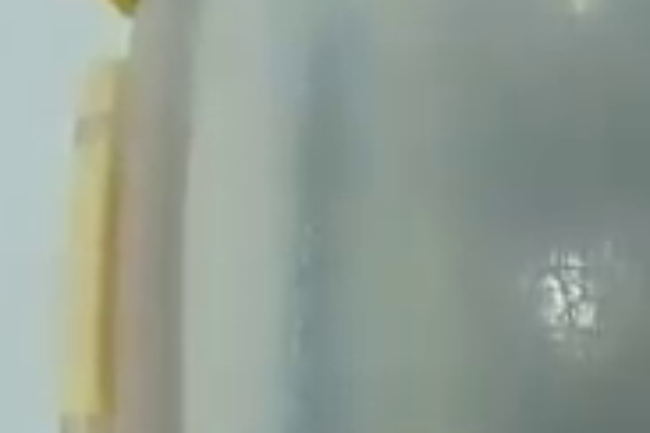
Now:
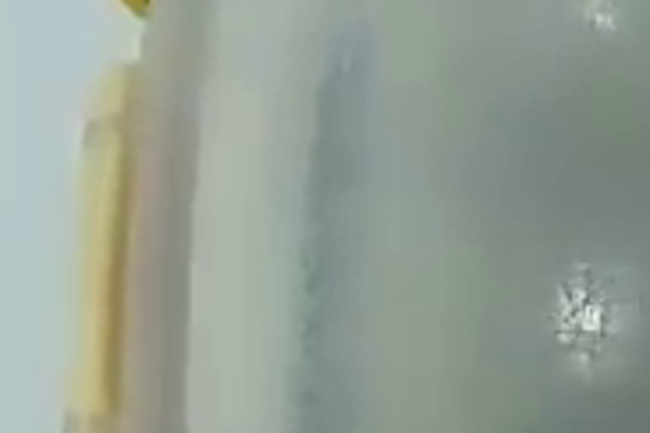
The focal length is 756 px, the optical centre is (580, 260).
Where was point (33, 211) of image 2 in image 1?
out of view
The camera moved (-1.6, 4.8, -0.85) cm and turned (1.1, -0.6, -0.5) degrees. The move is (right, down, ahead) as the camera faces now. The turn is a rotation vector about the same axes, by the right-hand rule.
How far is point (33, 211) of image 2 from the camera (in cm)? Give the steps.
Same point in image 1: out of view, so can't triangulate
Depth ~ 17.1 cm
